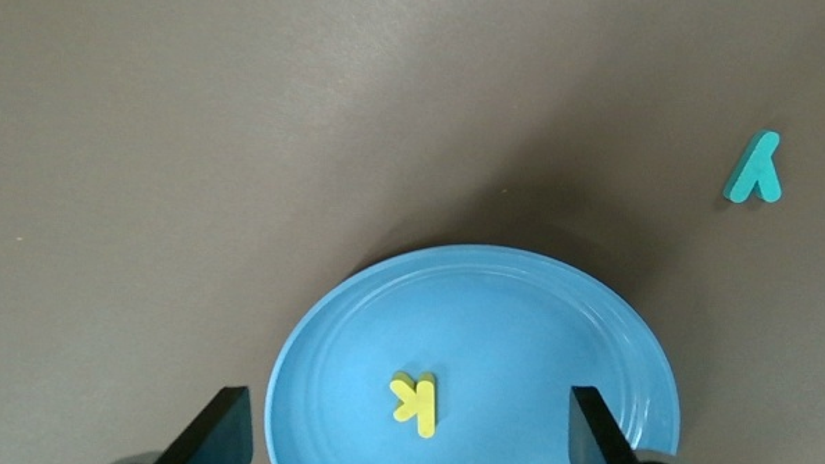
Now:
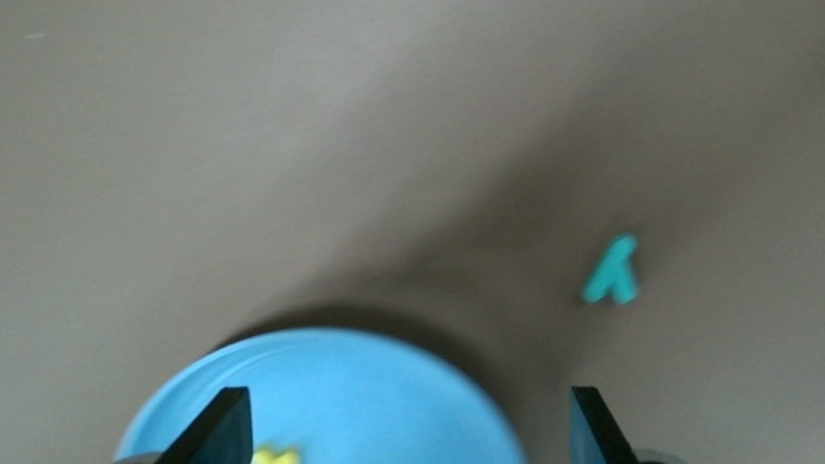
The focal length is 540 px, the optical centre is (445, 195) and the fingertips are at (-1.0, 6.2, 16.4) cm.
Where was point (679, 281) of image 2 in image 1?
out of view
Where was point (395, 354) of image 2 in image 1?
[529, 268]
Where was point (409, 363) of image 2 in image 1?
[544, 275]
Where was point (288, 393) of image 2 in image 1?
[420, 321]
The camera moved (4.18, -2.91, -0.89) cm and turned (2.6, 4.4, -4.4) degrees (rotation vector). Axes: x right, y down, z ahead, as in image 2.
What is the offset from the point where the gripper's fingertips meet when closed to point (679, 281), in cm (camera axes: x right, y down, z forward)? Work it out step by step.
In image 1: out of view, so can't triangulate
Depth ≈ 26.5 cm
Right of the camera = (x − centre x) × depth / focal length = (679 − 445) × 26.5 / 540 = 11.5 cm
Down from the camera = (y − centre y) × depth / focal length = (281 − 195) × 26.5 / 540 = 4.2 cm
Offset = (right, down, depth) − fingertips = (11.5, 4.2, 26.5) − (-1.0, 6.2, 16.4) = (12.5, -2.0, 10.1) cm
Between the fingers? no
